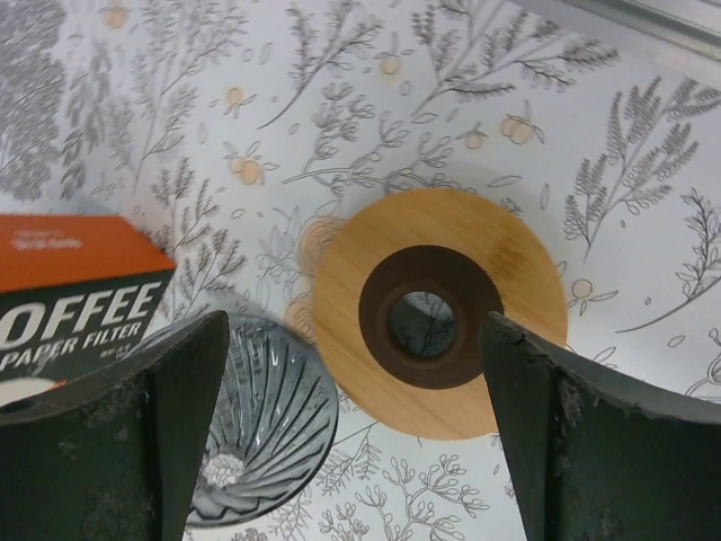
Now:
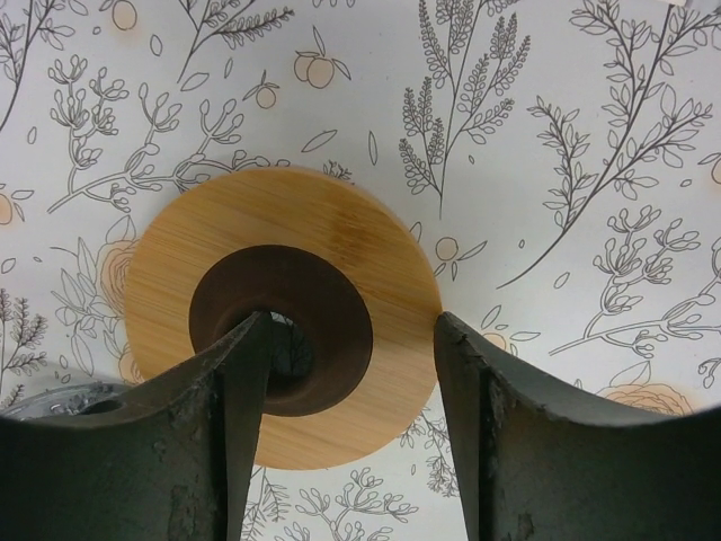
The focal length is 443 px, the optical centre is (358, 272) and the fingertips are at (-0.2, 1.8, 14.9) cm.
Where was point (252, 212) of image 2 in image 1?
[439, 220]
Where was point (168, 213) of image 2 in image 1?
[376, 204]
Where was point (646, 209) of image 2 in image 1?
out of view
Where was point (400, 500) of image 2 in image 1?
[475, 495]
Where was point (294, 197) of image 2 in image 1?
[476, 216]
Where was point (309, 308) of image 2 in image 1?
[464, 302]
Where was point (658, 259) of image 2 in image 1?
out of view
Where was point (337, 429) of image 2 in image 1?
[448, 408]
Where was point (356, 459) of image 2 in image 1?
[454, 440]
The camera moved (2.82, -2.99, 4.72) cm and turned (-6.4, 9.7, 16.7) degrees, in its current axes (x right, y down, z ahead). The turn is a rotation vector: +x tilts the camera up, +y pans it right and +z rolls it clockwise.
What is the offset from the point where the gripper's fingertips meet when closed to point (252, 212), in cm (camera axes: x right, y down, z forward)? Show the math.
Same point in image 1: (439, 220)
Lens distortion: small
With the camera's turn undone = (439, 220) rotated by (6.4, -9.7, -16.7) degrees = (339, 160)
Shift in x = 339 − 252 = 87 px
Pixels from centre = 339 − 358 = -19 px
Depth = (focal length × move right − pixels from centre × move ahead) / shift = (443 × 2.82 − (-19) × 4.72) / 87 = (1249.26 − (-89.68)) / 87 = 1338.94 / 87 = 15.4 cm
Right of the camera = (x − centre x) × depth / focal length = (252 − 358) × 15.4 / 443 = -3.7 cm
Down from the camera = (y − centre y) × depth / focal length = (212 − 272) × 15.4 / 443 = -2.1 cm
Offset = (right, down, depth) − fingertips = (-3.7, -2.1, 15.4) − (-0.2, 1.8, 14.9) = (-3.5, -3.9, 0.5) cm
Would the fingertips close on that exact spot? no
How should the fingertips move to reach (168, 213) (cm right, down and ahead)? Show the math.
Same point in image 1: (376, 204)
Lens distortion: small
With the camera's turn undone = (376, 204) rotated by (6.4, -9.7, -16.7) degrees = (273, 160)
Shift in x = 273 − 168 = 105 px
Pixels from centre = 273 − 358 = -85 px
Depth = (focal length × move right − pixels from centre × move ahead) / shift = (443 × 2.82 − (-85) × 4.72) / 105 = (1249.26 − (-401.2)) / 105 = 1650.46 / 105 = 15.7 cm
Right of the camera = (x − centre x) × depth / focal length = (168 − 358) × 15.7 / 443 = -6.7 cm
Down from the camera = (y − centre y) × depth / focal length = (213 − 272) × 15.7 / 443 = -2.1 cm
Offset = (right, down, depth) − fingertips = (-6.7, -2.1, 15.7) − (-0.2, 1.8, 14.9) = (-6.5, -3.9, 0.8) cm
Would the fingertips close on that exact spot? no
